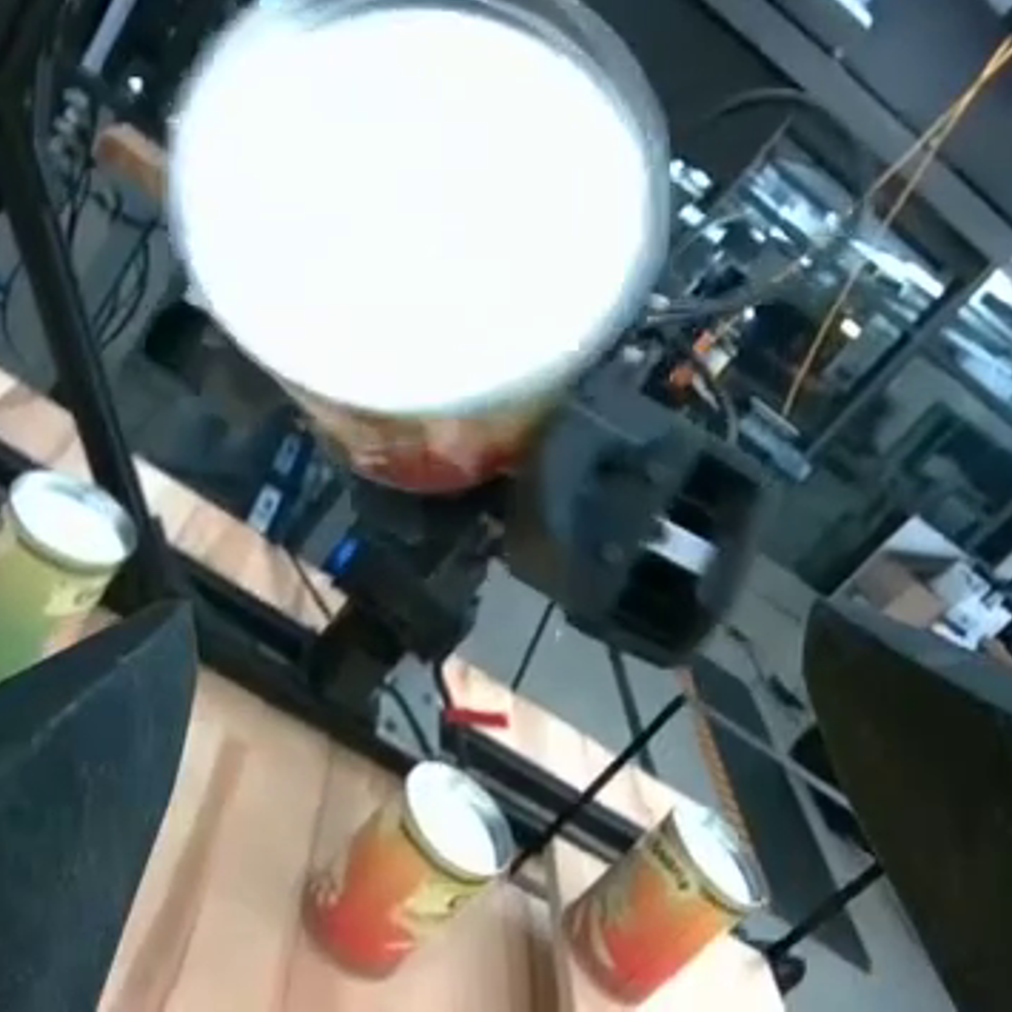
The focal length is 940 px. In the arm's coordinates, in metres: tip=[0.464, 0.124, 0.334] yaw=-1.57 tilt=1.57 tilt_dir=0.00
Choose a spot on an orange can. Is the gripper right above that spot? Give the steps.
Orange can: pixel (679, 893)
Going straight down, the gripper lands: below the image
Gap right in the image: about 0.277 m
Gap up in the image: about 0.297 m
Image right, in the arm's axes = (cos(yaw), sin(yaw)) = (cos(-1.57), sin(-1.57)) = (0.001, -1.000)
Image up, in the arm's axes = (-sin(yaw), cos(yaw)) = (1.000, 0.001)
Move = gap right * image right + gap up * image up = 0.277 * (0.001, -1.000) + 0.297 * (1.000, 0.001) = (0.297, -0.277) m
New position = tip + move = (0.464, 0.124) + (0.297, -0.277) = (0.761, -0.153) m
Distance to move = sqrt(0.297^2 + (-0.277)^2) = 0.406 m
Lined up (within 0.02 m)? 0.406 >= 0.02, so no
